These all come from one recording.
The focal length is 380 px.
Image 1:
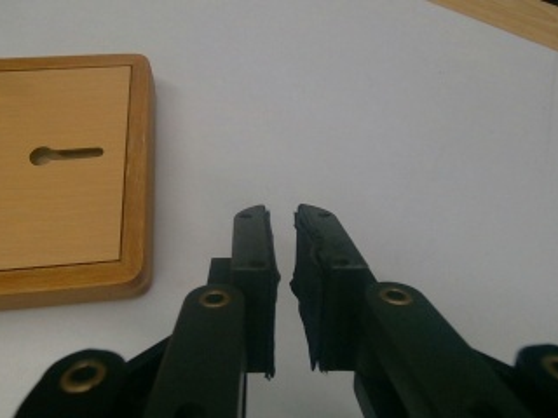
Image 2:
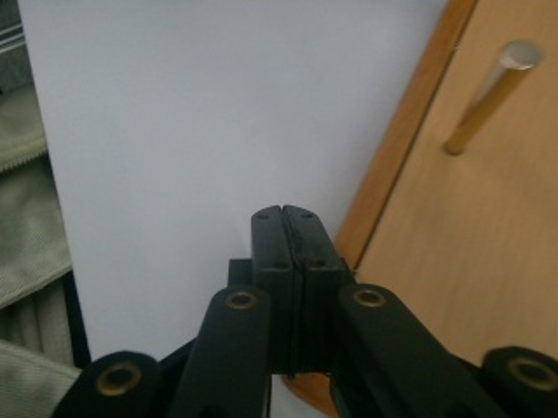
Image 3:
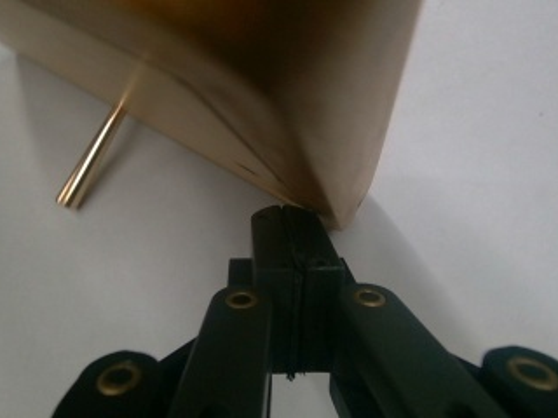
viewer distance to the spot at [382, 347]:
5.9 centimetres.
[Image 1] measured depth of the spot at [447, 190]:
19.6 centimetres.
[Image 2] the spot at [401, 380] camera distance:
5.0 centimetres.
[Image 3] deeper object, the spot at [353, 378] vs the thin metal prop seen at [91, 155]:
The thin metal prop seen at [91, 155].
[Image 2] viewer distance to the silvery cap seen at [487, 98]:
11.3 centimetres.
